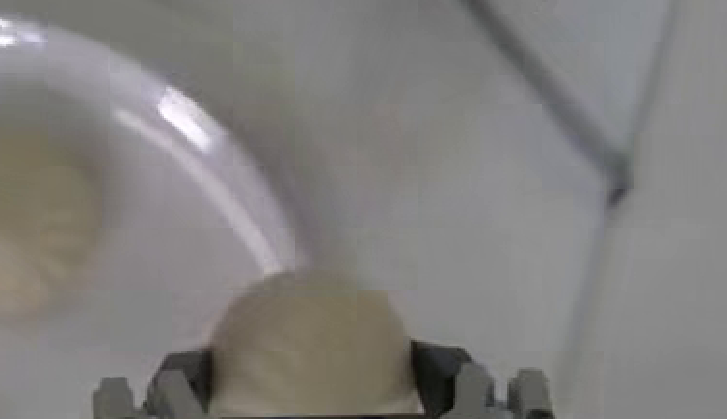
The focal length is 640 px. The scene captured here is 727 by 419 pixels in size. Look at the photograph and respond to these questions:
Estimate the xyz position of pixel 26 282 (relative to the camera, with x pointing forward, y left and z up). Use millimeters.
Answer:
(278, 156, -34)

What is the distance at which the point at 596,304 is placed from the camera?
0.412m

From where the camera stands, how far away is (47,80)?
0.275m

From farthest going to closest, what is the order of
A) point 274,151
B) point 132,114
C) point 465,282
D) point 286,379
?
point 465,282 → point 274,151 → point 132,114 → point 286,379

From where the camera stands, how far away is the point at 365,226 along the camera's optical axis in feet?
1.159

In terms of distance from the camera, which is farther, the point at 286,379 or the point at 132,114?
the point at 132,114

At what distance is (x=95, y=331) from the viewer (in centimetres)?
29.1

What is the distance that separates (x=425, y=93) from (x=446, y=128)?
0.93 inches

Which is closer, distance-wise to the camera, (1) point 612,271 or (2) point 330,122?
(2) point 330,122

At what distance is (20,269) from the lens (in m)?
0.276

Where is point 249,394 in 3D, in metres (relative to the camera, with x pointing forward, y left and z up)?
(0.214, 0.039, -0.064)

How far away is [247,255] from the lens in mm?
312

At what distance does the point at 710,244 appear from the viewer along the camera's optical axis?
0.448 metres

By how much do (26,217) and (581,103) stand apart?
0.329m

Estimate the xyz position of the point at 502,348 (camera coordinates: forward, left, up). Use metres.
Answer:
(0.388, -0.082, -0.083)

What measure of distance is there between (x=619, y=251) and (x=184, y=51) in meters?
0.293

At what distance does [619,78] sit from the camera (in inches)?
16.85

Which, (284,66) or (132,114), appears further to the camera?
(284,66)

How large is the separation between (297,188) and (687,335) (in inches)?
11.14

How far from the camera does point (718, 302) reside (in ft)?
1.476

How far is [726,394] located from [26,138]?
463 mm

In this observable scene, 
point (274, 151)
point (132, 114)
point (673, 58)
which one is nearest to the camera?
point (132, 114)

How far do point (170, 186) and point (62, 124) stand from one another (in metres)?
0.057
